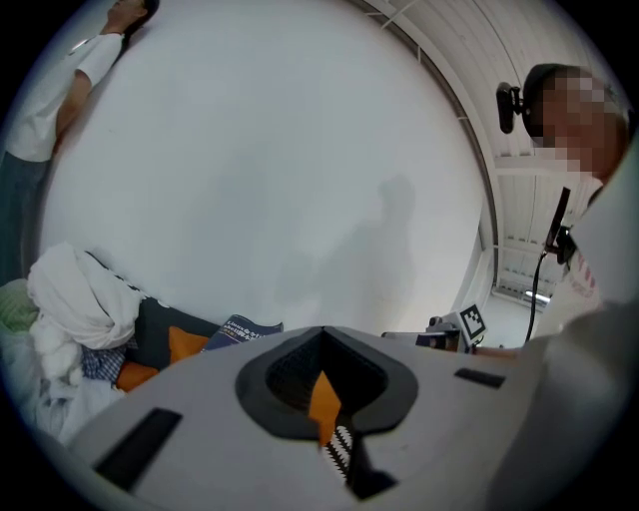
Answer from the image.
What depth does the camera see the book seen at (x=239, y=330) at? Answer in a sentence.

Seen from the camera, the book seen at (x=239, y=330) lies at a depth of 34.2 centimeters.

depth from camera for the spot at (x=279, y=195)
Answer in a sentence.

The range from the camera to the spot at (x=279, y=195) is 40.4 centimeters.

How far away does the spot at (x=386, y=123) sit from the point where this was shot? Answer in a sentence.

The spot at (x=386, y=123) has a depth from the camera of 51.0 centimeters.

